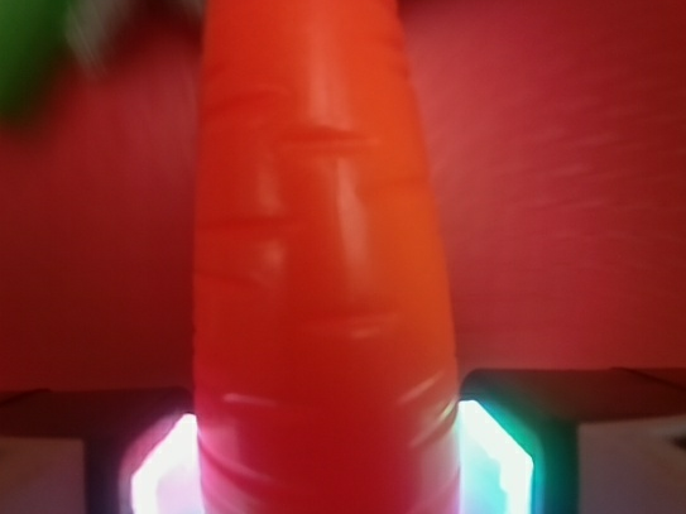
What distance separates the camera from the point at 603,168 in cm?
12.8

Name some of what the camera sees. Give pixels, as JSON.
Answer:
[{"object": "carrot", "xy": [321, 264]}]

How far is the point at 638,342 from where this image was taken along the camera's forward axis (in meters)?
0.14

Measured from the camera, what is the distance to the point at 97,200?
10.9 centimetres

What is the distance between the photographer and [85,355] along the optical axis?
115mm

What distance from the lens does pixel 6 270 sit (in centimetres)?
10.8

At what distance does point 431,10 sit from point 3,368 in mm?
161

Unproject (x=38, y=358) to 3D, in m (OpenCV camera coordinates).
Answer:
(-0.090, 0.030, 0.113)

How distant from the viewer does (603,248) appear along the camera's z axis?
131mm

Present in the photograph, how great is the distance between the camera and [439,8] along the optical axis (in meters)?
0.11

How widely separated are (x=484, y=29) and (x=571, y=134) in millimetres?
40

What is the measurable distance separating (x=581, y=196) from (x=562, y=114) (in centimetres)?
2.5

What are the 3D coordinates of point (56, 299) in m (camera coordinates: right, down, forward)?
(-0.082, 0.012, 0.112)

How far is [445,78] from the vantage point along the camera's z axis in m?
0.12

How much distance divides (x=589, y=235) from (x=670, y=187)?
0.100 ft
